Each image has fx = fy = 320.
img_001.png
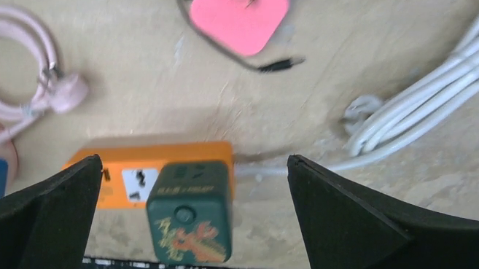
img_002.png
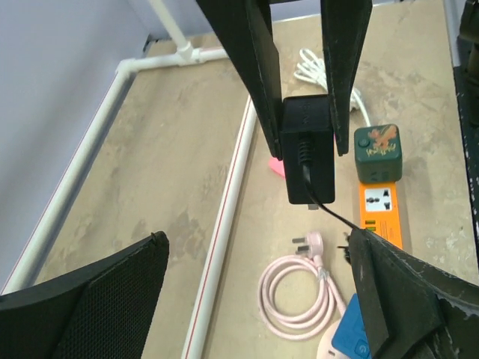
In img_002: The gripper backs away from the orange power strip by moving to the left.
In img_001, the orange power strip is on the left.
